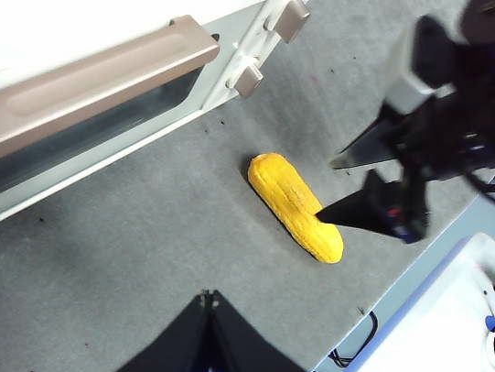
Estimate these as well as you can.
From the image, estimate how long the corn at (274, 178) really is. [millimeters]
135 millimeters

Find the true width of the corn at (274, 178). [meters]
0.043 meters

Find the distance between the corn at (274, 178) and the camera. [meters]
0.418 meters

